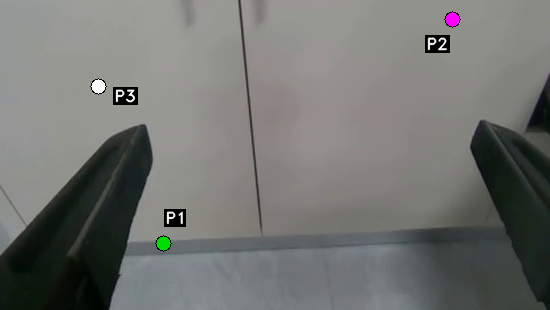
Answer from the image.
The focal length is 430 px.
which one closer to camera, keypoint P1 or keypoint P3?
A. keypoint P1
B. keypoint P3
B

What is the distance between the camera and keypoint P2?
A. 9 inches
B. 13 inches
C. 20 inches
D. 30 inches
C

